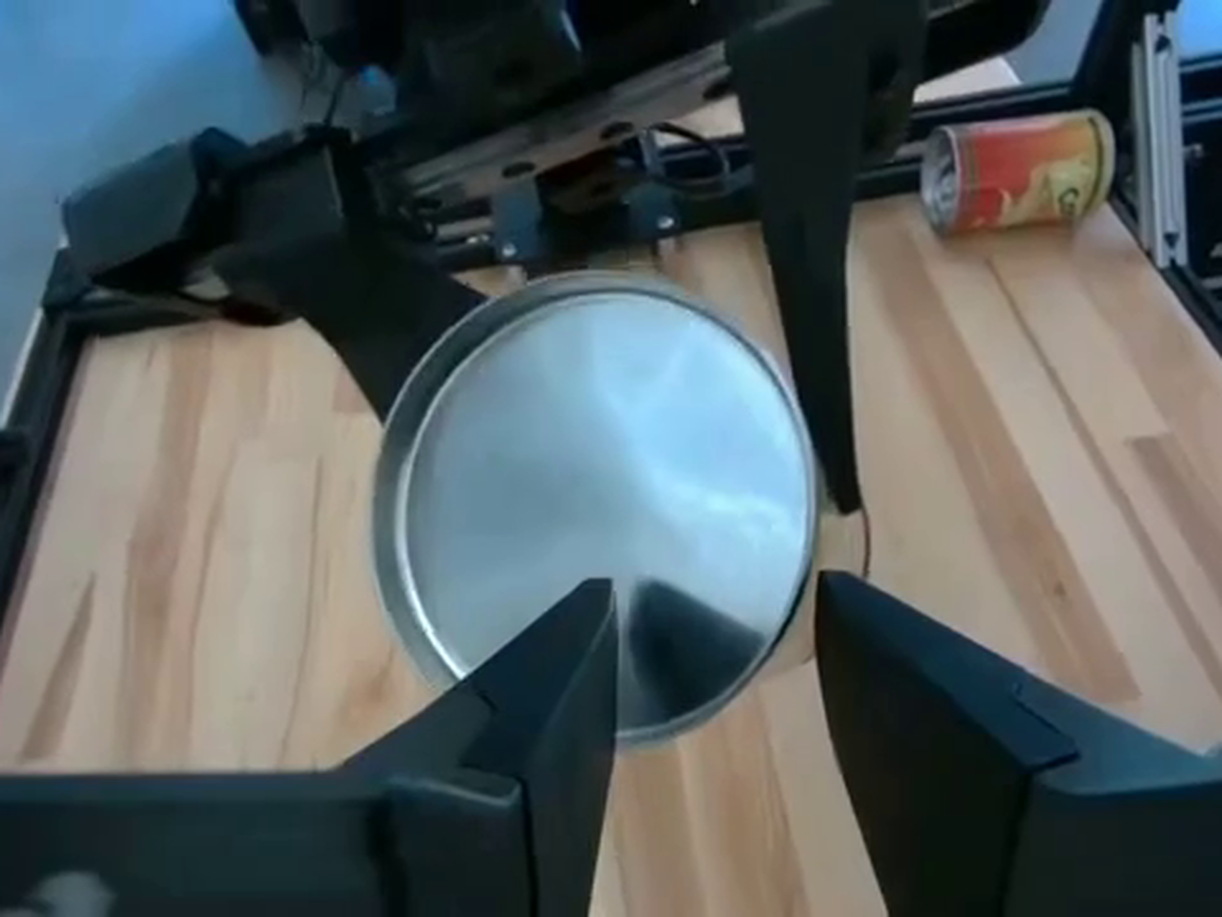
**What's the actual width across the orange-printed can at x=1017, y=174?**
roughly 6.4cm

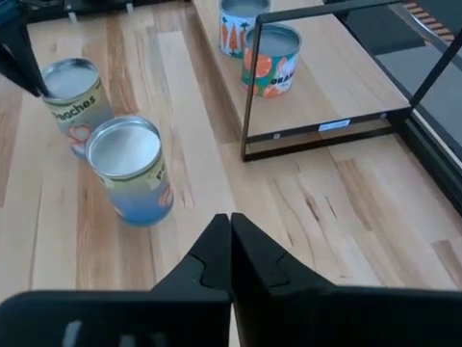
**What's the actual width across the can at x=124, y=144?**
roughly 5.8cm

